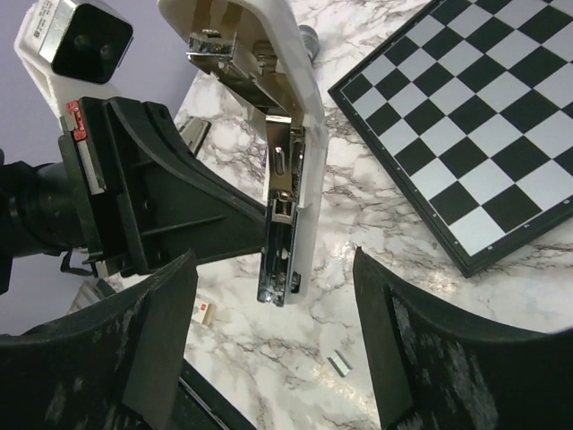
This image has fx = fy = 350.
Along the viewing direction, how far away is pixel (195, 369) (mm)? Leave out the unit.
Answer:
497
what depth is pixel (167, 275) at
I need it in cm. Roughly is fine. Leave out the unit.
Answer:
12
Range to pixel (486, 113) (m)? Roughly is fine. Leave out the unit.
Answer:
0.36
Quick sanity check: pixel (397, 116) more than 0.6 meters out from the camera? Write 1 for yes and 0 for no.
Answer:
0
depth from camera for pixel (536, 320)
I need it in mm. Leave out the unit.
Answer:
298
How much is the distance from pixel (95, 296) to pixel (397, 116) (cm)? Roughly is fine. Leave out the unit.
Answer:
67
